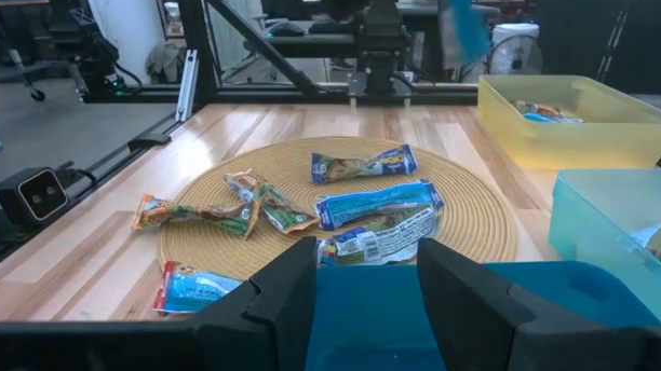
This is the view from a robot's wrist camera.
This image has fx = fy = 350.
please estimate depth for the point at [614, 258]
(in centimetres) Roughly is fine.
That's 25 centimetres.
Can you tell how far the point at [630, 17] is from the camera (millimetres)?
2550 millimetres.
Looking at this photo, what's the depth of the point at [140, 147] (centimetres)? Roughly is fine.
That's 55 centimetres.
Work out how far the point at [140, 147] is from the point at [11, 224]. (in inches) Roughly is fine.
Close to 8 inches.
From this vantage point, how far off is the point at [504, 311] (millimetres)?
I'd say 62 millimetres.
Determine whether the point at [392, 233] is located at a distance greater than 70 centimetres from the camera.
no
